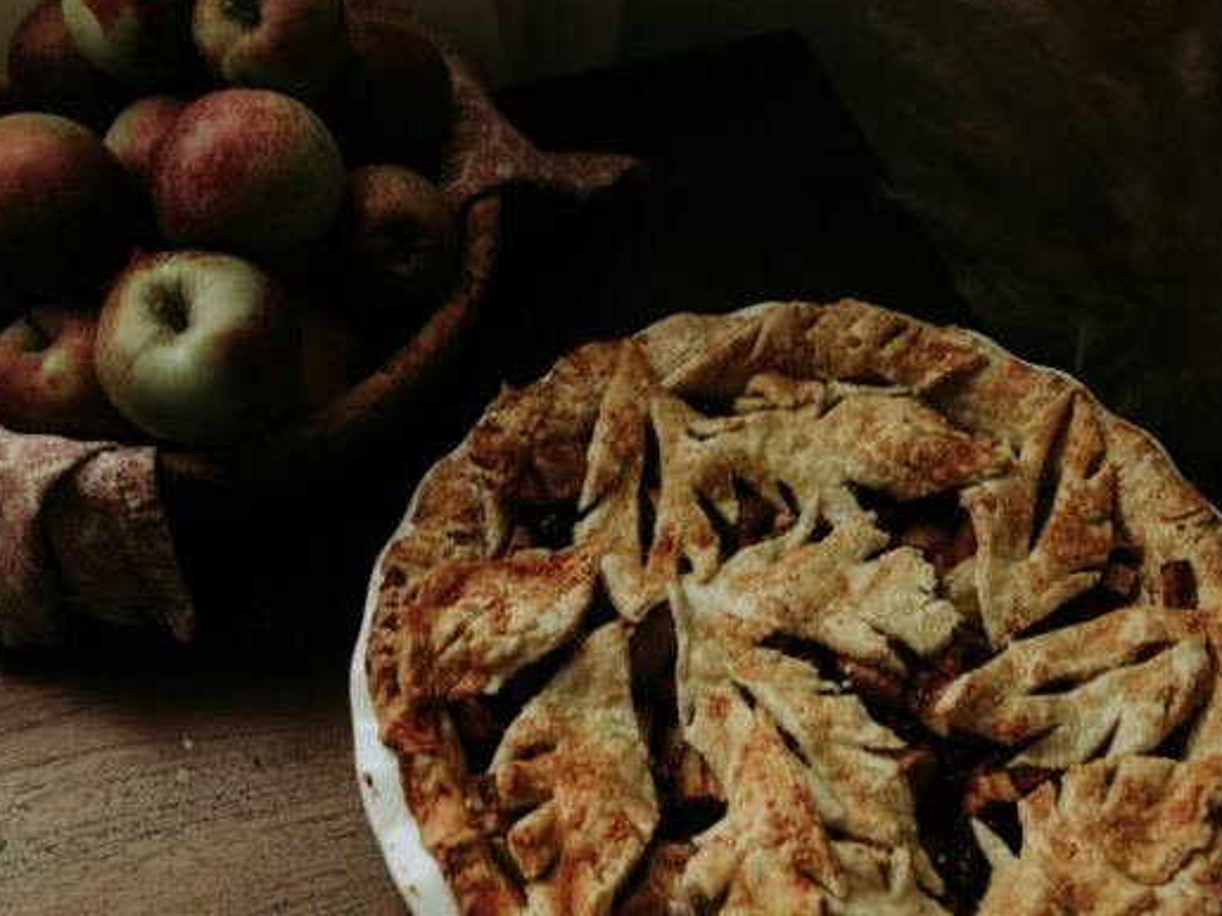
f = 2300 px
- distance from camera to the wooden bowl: 29.5 inches
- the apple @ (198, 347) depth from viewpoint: 28.6 inches
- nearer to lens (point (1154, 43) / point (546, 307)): point (1154, 43)
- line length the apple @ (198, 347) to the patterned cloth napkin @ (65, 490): 2.5 inches
